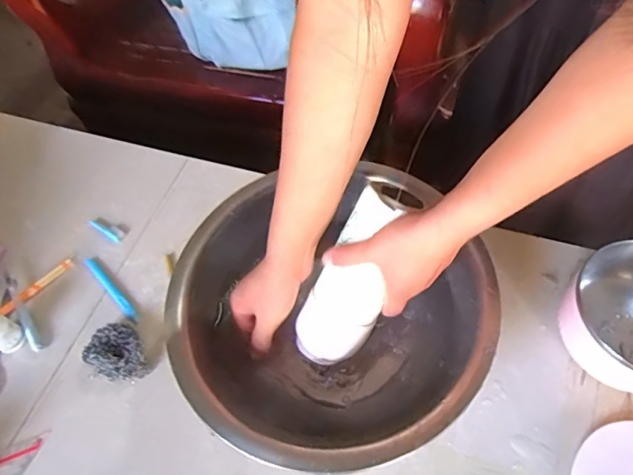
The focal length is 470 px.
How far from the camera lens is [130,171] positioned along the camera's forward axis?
2.350ft

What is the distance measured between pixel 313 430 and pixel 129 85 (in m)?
0.957

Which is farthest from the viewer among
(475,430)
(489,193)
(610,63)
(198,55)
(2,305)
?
(198,55)

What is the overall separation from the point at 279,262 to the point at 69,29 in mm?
841

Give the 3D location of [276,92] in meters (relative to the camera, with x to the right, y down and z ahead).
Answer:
(-0.080, -0.300, 0.975)

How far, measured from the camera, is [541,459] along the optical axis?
0.461 metres

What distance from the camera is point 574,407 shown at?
0.483 meters

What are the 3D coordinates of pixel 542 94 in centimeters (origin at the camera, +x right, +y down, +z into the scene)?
(16.4, -10.4, 32.8)

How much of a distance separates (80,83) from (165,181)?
0.540 metres

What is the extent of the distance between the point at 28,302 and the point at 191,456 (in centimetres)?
29.7

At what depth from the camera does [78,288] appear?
620mm

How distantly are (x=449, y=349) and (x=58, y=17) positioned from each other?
3.249 ft

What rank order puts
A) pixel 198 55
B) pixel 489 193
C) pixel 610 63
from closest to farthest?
pixel 610 63, pixel 489 193, pixel 198 55

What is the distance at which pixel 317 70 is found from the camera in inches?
14.10

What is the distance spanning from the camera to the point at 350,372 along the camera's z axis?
0.471 m

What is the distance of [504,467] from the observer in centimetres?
46.3

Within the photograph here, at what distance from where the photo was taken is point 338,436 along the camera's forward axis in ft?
1.482

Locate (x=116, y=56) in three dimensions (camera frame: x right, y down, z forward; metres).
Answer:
(-0.438, -0.399, 1.064)

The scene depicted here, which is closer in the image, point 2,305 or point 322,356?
point 322,356

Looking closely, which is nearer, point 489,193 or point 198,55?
point 489,193

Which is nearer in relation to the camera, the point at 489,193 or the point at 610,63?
the point at 610,63

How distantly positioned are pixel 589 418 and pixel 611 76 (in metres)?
0.369

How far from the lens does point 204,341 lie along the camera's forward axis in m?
0.477
